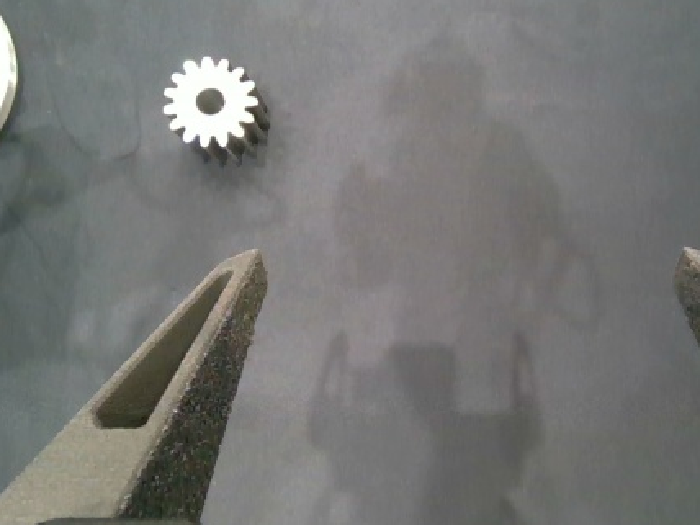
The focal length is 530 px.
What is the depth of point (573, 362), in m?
0.313
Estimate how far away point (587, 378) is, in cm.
31.2
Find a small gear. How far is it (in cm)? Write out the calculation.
Pixel: (215, 108)
Edge pixels: (185, 142), (248, 79)
Size in the image = √((248 - 185)² + (142 - 79)²) = 89 px
Physical size ≈ 4.8 cm
Depth = focal length × physical size / size in the image = 530 × 4.8 / 89 = 28.6 cm
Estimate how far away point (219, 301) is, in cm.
10.4
